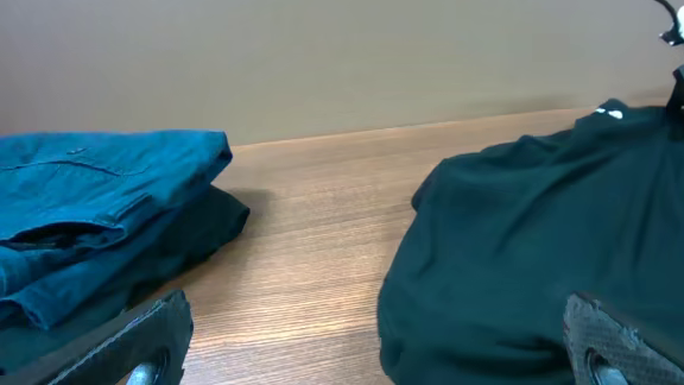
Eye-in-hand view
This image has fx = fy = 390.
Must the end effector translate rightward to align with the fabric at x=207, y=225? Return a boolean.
false

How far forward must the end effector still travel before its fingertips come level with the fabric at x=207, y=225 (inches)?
It's 9.0 inches.

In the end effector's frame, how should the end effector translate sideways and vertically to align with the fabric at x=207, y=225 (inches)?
Go 6.3 inches left and 5.1 inches down.

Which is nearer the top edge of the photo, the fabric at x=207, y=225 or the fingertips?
The fabric at x=207, y=225 is nearer the top of the photo than the fingertips.

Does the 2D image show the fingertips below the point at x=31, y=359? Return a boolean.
False.

